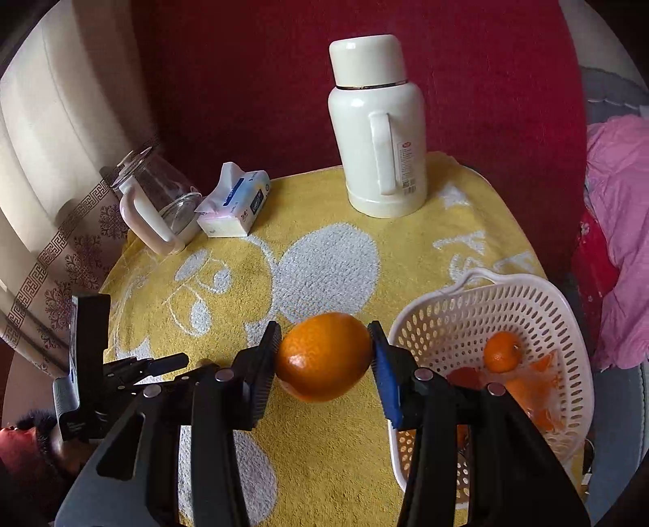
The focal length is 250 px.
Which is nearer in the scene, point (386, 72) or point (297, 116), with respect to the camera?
point (386, 72)

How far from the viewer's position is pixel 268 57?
58.4 cm

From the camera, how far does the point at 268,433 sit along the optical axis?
199 mm

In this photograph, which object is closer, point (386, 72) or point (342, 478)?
point (342, 478)

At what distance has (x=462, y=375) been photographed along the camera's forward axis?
6.76 inches

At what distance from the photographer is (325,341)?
0.10 metres

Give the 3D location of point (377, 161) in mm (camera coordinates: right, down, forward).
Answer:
(59, -110, 244)

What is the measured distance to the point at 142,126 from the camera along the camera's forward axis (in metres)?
0.70

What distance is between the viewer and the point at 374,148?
23.2 cm

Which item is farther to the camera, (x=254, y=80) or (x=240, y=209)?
(x=254, y=80)

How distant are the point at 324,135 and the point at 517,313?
0.76m

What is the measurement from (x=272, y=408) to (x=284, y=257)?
0.20 metres

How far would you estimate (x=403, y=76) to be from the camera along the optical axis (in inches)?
8.32

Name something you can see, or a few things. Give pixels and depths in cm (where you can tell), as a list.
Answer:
- white perforated basket [507, 292]: 16.9 cm
- glass kettle [162, 198]
- cream thermos jug [377, 133]: 21.7 cm
- tissue pack [235, 202]: 37.4 cm

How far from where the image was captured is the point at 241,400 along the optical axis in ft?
0.22

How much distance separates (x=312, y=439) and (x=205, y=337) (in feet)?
0.60

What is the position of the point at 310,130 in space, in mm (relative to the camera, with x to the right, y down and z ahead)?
(-36, -449, 740)

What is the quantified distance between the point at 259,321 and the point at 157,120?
3.494 ft
